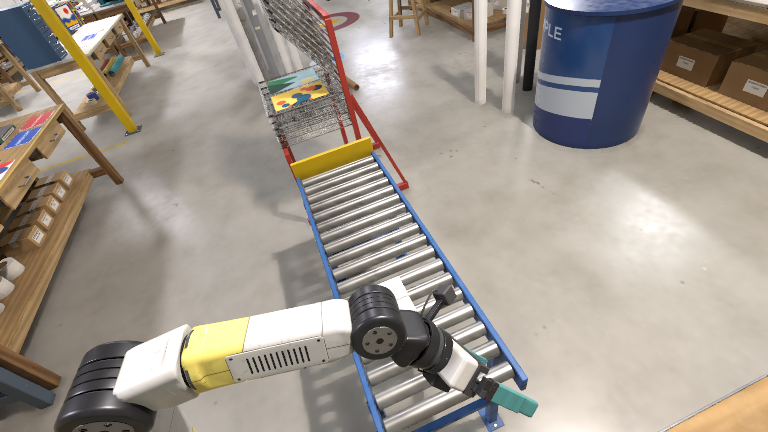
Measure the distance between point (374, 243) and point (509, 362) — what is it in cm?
69.2

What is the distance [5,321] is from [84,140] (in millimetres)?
1862

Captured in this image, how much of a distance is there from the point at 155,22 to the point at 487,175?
35.821ft

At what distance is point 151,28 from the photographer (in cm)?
933.2

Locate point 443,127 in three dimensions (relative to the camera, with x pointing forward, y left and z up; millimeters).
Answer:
(3552, -578, 860)

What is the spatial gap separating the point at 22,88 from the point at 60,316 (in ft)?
24.850

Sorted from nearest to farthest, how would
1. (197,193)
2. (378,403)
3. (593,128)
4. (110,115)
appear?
(378,403) → (593,128) → (197,193) → (110,115)

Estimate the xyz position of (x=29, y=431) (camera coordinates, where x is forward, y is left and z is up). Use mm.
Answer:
(2051, 1989, -1209)

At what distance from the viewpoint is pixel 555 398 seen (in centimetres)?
170.6

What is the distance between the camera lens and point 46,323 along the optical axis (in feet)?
8.597

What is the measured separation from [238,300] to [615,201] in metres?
2.647

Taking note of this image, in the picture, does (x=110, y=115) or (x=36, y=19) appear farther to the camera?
(x=110, y=115)

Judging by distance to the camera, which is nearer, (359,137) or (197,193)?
(359,137)

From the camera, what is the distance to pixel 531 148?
3077 millimetres

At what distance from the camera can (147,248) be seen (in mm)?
3026

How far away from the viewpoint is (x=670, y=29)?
239.7 centimetres

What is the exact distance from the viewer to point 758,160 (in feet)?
8.320

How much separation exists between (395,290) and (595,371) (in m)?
1.190

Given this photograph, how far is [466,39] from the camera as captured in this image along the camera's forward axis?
5062mm

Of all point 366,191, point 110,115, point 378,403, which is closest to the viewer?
point 378,403

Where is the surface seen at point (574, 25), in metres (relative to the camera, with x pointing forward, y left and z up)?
(2.436, -1.269, 1.269)

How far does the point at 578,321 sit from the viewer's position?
1.948 m

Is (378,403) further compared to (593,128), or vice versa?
(593,128)
